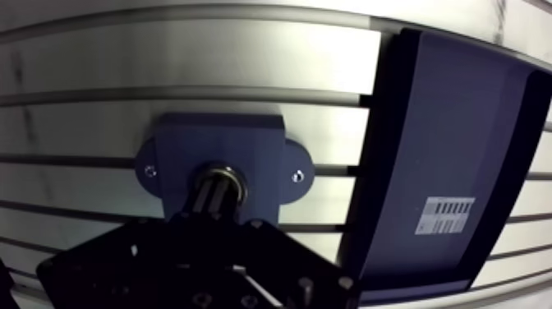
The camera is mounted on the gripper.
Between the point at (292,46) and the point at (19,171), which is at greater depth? The point at (19,171) is more distant.
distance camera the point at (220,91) The depth is 189 mm.
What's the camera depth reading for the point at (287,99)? Close to 194 mm.
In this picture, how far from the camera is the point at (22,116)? Depth: 183 mm.
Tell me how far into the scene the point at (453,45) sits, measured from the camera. Roughly 167 mm from the viewpoint.
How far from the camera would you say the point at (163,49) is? Roughly 171 mm.
